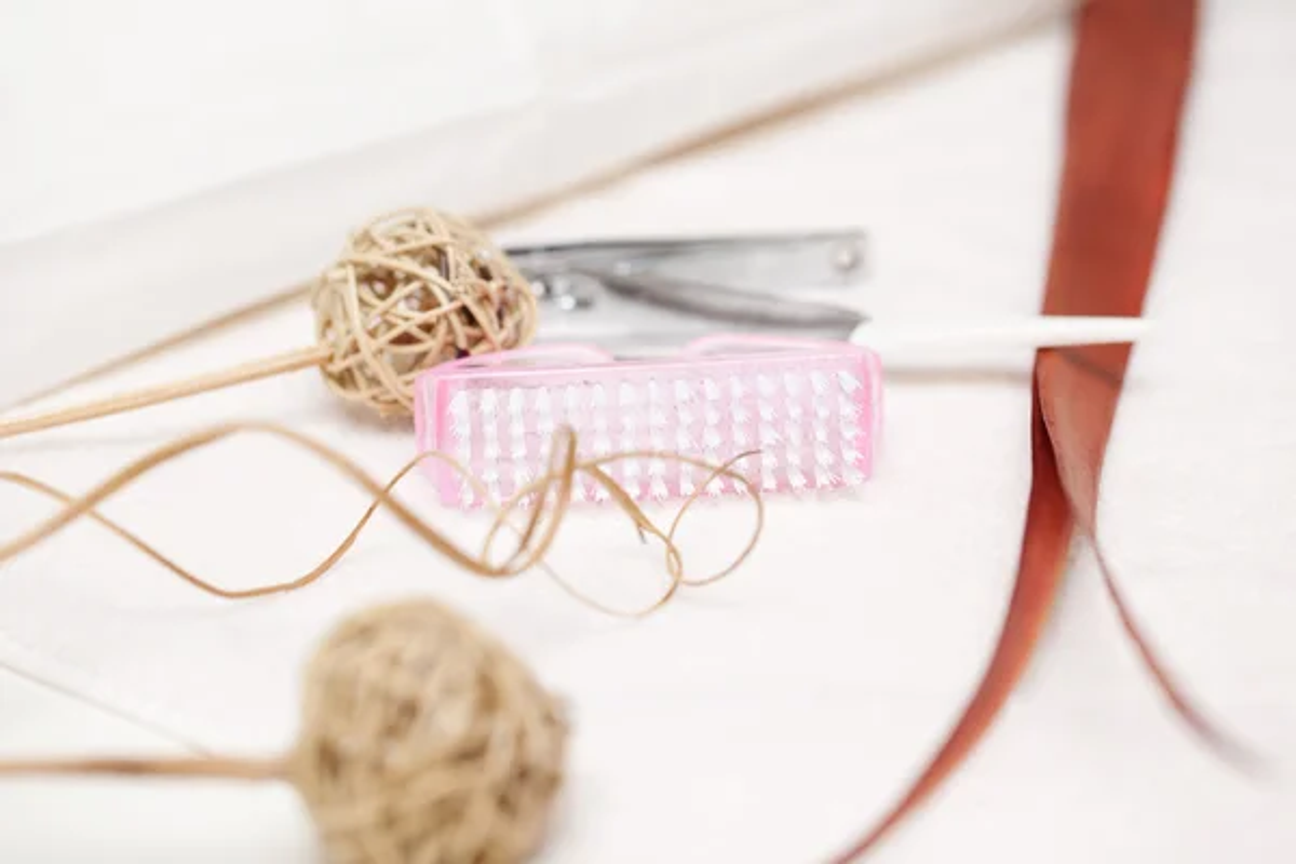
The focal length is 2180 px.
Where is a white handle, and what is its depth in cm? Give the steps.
Pixel: (1005, 333)
Opposite edges: (852, 338), (1145, 329)
Span in pixels = √((1145 - 852)² + (338 - 329)²) = 293 px
Real span ≈ 4.9 cm
Depth = focal length · real span / span in pixels = 2180 · 4.9 / 293 = 36.5 cm
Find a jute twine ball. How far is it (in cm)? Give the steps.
Pixel: (415, 305)
Opposite edges: (327, 346), (508, 262)
Span in pixels = √((508 - 327)² + (346 - 262)²) = 200 px
Real span ≈ 3.2 cm
Depth = focal length · real span / span in pixels = 2180 · 3.2 / 200 = 34.9 cm
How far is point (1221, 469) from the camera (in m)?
0.35
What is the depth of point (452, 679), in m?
0.27
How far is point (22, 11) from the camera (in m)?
0.37
